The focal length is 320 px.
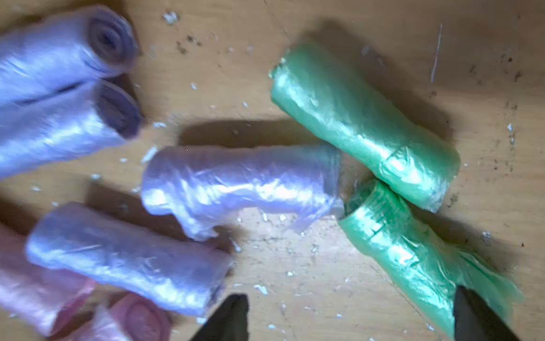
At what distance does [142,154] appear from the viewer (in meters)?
0.228

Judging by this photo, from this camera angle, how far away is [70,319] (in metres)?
0.273

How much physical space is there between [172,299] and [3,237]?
120 mm

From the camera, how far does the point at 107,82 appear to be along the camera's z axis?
19.8cm

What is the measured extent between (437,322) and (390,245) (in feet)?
0.177

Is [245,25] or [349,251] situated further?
[349,251]

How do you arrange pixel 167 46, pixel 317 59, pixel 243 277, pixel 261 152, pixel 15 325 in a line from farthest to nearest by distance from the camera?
pixel 15 325
pixel 243 277
pixel 167 46
pixel 261 152
pixel 317 59

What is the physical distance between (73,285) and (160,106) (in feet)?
0.386

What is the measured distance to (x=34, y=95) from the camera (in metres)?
0.206

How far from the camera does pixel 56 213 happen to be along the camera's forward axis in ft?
0.734

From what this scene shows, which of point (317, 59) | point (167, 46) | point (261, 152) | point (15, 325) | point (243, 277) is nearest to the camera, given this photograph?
point (317, 59)

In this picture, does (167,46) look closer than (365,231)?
No

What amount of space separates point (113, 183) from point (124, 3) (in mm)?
107

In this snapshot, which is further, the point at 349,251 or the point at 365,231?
the point at 349,251

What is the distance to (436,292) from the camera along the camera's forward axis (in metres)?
0.166

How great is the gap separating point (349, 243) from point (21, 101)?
20.4 centimetres

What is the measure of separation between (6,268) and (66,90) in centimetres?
10.8

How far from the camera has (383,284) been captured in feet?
0.687

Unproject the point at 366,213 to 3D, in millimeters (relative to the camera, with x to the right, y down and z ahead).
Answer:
(51, 21, 166)

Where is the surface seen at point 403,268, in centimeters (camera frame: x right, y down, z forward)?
(7.2, 5.0, 16.9)

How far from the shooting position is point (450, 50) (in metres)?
0.160

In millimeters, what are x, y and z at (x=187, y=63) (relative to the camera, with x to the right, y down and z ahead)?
(-50, -62, 204)

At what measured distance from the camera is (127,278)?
0.697 feet
